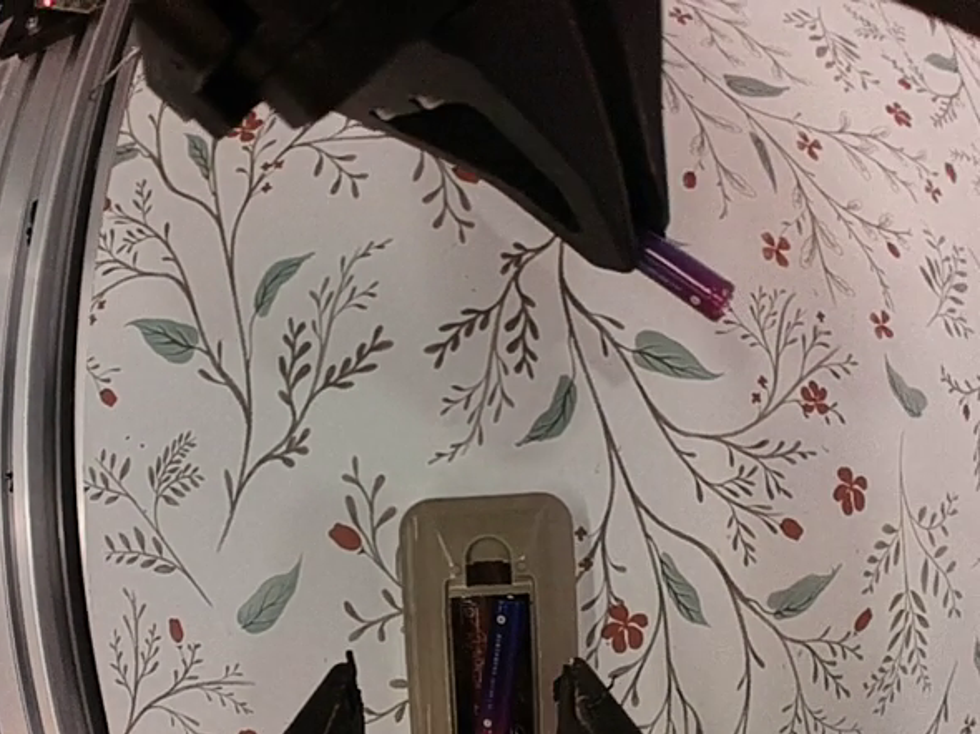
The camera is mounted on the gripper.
1. What lateral offset separates the floral cloth at column 336, row 336 from the gripper's fingertips? Reply in plain English.
For the floral cloth at column 336, row 336: 3.9 centimeters to the left.
2. Could you estimate how far the floral cloth at column 336, row 336 is from the camera? Reply in plain English.
Maybe 18.4 centimeters.
